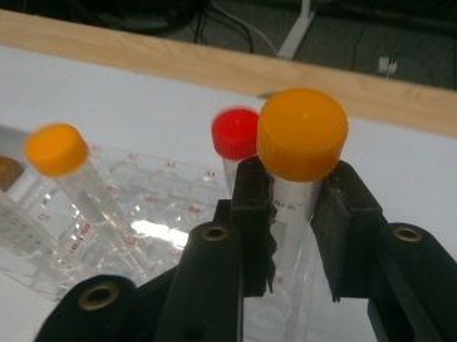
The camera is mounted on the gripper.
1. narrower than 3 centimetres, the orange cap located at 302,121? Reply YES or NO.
YES
